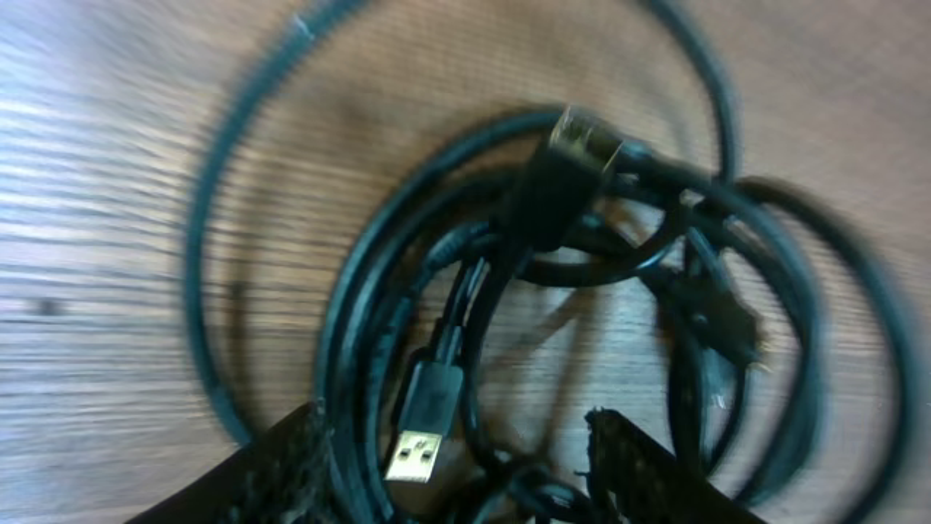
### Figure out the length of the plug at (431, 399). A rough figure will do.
3 centimeters

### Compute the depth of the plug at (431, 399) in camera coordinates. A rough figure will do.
12 centimeters

